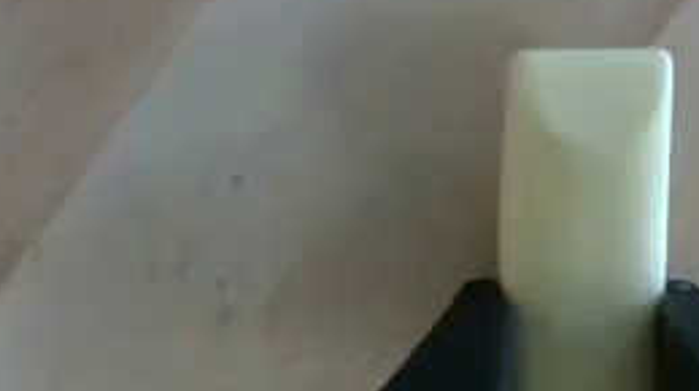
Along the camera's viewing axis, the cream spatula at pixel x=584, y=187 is 88 millimeters out.
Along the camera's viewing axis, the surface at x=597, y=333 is 91 millimeters out.
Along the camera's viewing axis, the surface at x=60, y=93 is 96 millimeters out.
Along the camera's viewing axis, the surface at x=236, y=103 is 95 millimeters out.
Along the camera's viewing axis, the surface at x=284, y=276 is 97 millimeters out.
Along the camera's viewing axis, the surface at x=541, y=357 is 93 millimeters out.
